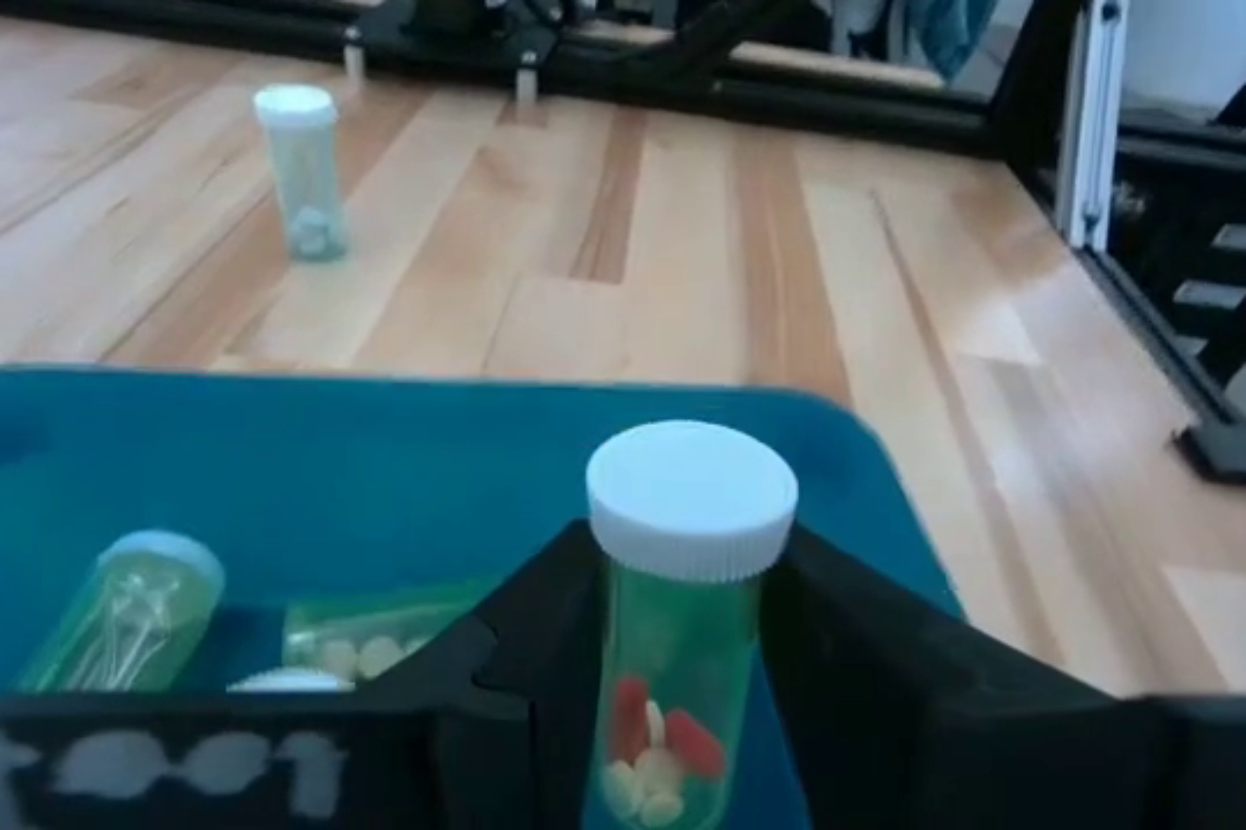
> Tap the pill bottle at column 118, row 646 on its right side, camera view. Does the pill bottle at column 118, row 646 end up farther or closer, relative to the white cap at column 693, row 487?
Farther
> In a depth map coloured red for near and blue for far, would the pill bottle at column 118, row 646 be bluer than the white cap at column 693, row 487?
Yes
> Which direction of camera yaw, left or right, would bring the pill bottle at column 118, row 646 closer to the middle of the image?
Left
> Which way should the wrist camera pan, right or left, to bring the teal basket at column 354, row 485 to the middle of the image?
Left
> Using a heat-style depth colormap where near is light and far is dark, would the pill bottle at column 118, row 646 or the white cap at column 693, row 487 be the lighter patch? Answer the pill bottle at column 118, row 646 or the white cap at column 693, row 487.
The white cap
